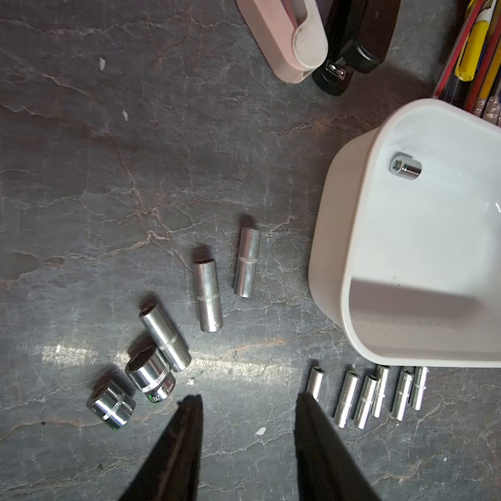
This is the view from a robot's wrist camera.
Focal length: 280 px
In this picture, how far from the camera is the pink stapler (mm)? 181 millimeters or so.
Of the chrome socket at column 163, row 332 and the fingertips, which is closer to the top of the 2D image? The chrome socket at column 163, row 332 is closer to the top edge than the fingertips.
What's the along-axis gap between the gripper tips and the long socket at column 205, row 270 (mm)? About 105 millimeters along the axis.
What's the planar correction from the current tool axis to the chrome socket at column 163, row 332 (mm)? The sideways and vertical offset from the gripper's axis to the chrome socket at column 163, row 332 is 58 millimeters to the left and 48 millimeters down.
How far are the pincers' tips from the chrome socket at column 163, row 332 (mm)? About 114 millimeters.
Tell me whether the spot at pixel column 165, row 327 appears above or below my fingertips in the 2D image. In the 2D image, the spot at pixel column 165, row 327 is above the fingertips.
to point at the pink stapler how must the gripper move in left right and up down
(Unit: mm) Move 24 millimeters to the right and 127 millimeters up to align with the pink stapler.
